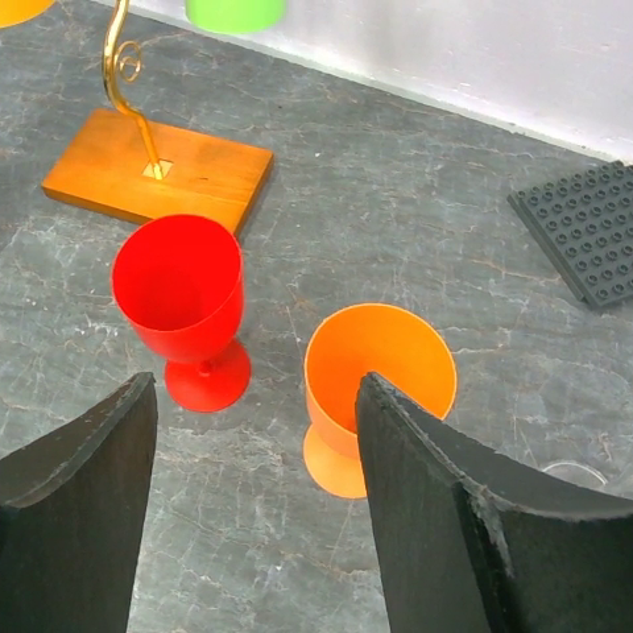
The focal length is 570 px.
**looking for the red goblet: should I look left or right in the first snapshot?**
left

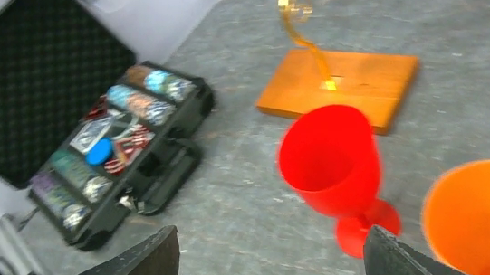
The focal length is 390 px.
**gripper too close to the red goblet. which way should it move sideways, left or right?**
left

